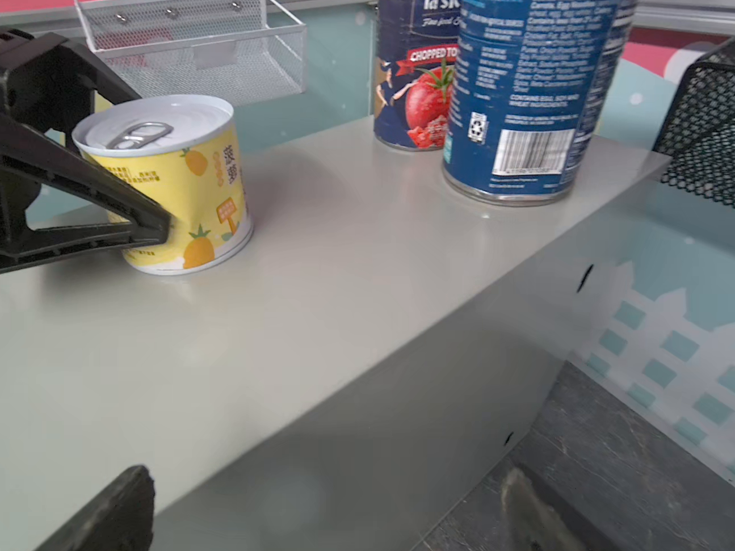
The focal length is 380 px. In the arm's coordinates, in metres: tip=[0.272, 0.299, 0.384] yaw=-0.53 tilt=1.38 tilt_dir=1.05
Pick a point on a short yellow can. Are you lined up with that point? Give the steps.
Short yellow can: pixel (164, 141)
Where the gripper would land if lowered vertically: (325, 533)
Offset right in the image ≈ -0.069 m
Offset up in the image ≈ 0.121 m
Image right, in the arm's axes = (cos(yaw), sin(yaw)) = (cos(-0.53), sin(-0.53)) = (0.863, -0.506)
Image up, in the arm's axes = (-sin(yaw), cos(yaw)) = (0.506, 0.863)
Move = offset right * image right + offset up * image up = -0.069 * (0.863, -0.506) + 0.121 * (0.506, 0.863) = (0.002, 0.139) m
Target = tip + move = (0.272, 0.299) + (0.002, 0.139) = (0.274, 0.438) m
Distance to move = sqrt(0.002^2 + 0.139^2) = 0.139 m
Lined up (within 0.02 m)? 0.139 >= 0.02, so no
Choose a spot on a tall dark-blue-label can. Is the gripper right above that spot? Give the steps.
Tall dark-blue-label can: pixel (546, 4)
Where the gripper would land if lowered vertically: (325, 533)
Offset right in the image ≈ 0.103 m
Offset up in the image ≈ 0.161 m
Image right, in the arm's axes = (cos(yaw), sin(yaw)) = (cos(-0.53), sin(-0.53)) = (0.863, -0.506)
Image up, in the arm's axes = (-sin(yaw), cos(yaw)) = (0.506, 0.863)
Move = offset right * image right + offset up * image up = 0.103 * (0.863, -0.506) + 0.161 * (0.506, 0.863) = (0.170, 0.087) m
Target = tip + move = (0.272, 0.299) + (0.170, 0.087) = (0.442, 0.386) m
Distance to move = sqrt(0.170^2 + 0.087^2) = 0.191 m
Lined up (within 0.02 m)? 0.191 >= 0.02, so no
